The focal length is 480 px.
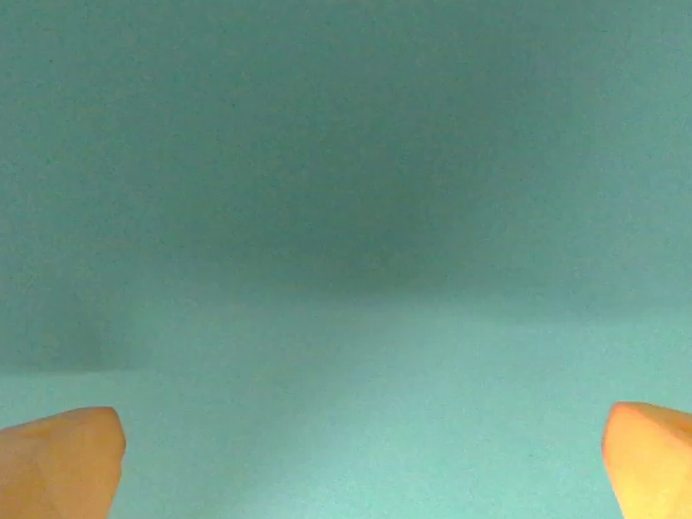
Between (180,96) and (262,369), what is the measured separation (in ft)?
0.202

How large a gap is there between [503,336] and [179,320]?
7.4 cm

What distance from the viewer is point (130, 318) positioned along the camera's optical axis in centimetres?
10.5

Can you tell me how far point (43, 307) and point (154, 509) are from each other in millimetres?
61

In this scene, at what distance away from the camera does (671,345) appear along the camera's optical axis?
4.62 inches

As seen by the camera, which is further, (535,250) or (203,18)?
(535,250)

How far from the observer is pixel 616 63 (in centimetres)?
9.2

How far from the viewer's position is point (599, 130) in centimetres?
9.7

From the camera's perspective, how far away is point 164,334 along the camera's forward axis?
10.7 centimetres

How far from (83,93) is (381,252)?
6.5cm

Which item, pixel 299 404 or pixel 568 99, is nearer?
pixel 568 99

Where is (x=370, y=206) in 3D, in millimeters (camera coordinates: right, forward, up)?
(5, 100, 11)

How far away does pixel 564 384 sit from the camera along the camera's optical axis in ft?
0.392

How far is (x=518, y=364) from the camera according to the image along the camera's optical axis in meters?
0.116

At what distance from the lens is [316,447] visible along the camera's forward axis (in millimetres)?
121

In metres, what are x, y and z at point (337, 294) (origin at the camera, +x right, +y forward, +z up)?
(-0.002, 0.106, -0.008)

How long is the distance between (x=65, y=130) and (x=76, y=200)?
14 millimetres

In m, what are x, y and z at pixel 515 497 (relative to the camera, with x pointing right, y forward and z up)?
(0.046, 0.131, -0.065)

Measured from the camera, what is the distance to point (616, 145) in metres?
0.098

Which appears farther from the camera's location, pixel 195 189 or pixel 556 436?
pixel 556 436

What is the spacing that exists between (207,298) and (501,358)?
7.0cm
